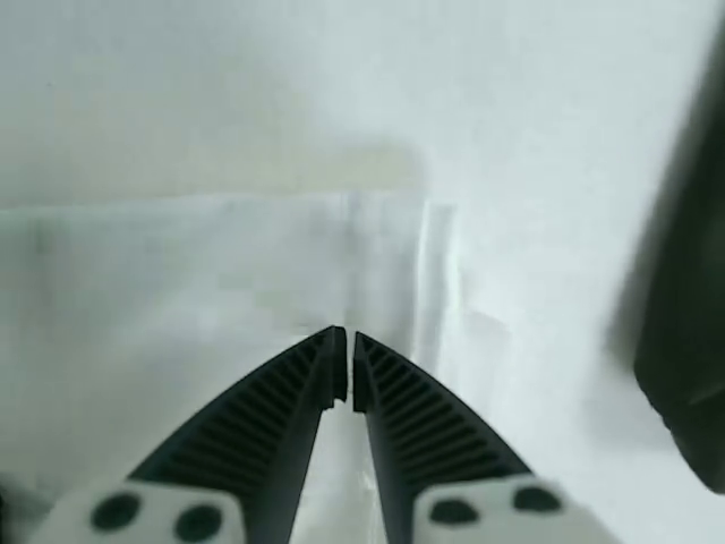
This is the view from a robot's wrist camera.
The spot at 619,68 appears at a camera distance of 13.0 cm.
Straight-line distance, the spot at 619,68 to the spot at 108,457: 19.8 cm.
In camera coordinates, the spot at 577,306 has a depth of 15.1 cm.
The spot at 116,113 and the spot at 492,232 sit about 10.8 cm from each other.
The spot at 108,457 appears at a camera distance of 17.7 cm.
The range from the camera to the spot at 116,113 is 13.9 cm.
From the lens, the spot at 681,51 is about 12.8 cm away.
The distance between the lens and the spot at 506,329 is 15.4 cm.
